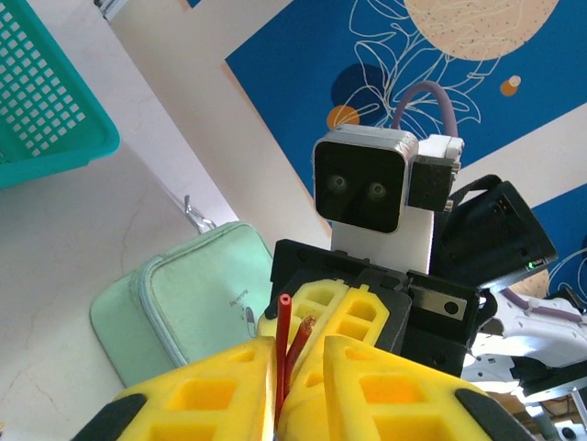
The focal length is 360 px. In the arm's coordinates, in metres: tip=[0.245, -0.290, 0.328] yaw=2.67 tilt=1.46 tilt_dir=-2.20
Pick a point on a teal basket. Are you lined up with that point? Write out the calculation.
Teal basket: pixel (42, 92)
Spot straight below the gripper: below the picture
Error right in the picture ≈ -0.140 m
Error up in the picture ≈ 0.326 m
Picture right, in the arm's axes = (cos(yaw), sin(yaw)) = (cos(2.67), sin(2.67)) = (-0.891, 0.454)
Picture up, in the arm's axes = (-sin(yaw), cos(yaw)) = (-0.454, -0.891)
Move = error right × picture right + error up × picture up = -0.140 × (-0.891, 0.454) + 0.326 × (-0.454, -0.891) = (-0.023, -0.354) m
Goal = tip + move = (0.245, -0.290) + (-0.023, -0.354) = (0.222, -0.644) m
Distance to move = √((-0.023)² + (-0.354)²) = 0.355 m
Lined up (within 0.02 m)? 0.355 ≥ 0.02, so no
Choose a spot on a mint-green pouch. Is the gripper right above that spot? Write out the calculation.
Mint-green pouch: pixel (188, 312)
Spot straight below the gripper: below the picture
Error right in the picture ≈ 0.098 m
Error up in the picture ≈ 0.185 m
Picture right, in the arm's axes = (cos(yaw), sin(yaw)) = (cos(2.67), sin(2.67)) = (-0.891, 0.454)
Picture up, in the arm's axes = (-sin(yaw), cos(yaw)) = (-0.454, -0.891)
Move = error right × picture right + error up × picture up = 0.098 × (-0.891, 0.454) + 0.185 × (-0.454, -0.891) = (-0.171, -0.120) m
Goal = tip + move = (0.245, -0.290) + (-0.171, -0.120) = (0.074, -0.410) m
Distance to move = √((-0.171)² + (-0.120)²) = 0.209 m
Lined up (within 0.02 m)? 0.209 ≥ 0.02, so no
